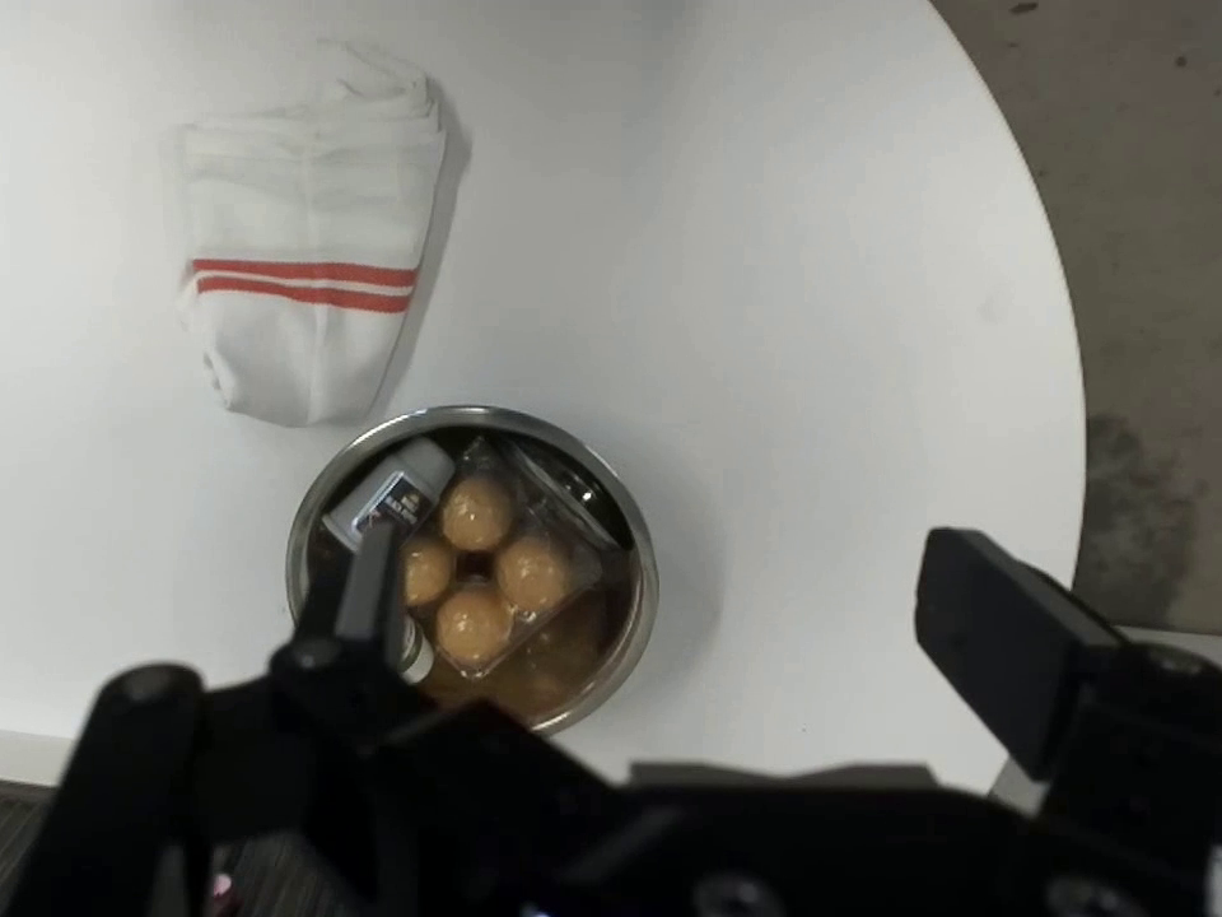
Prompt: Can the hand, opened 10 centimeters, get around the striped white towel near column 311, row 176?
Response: no

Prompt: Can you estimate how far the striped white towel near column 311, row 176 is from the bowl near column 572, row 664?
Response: 31 centimeters

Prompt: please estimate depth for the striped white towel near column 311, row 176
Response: 53 centimeters

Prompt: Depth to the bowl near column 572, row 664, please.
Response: 53 centimeters

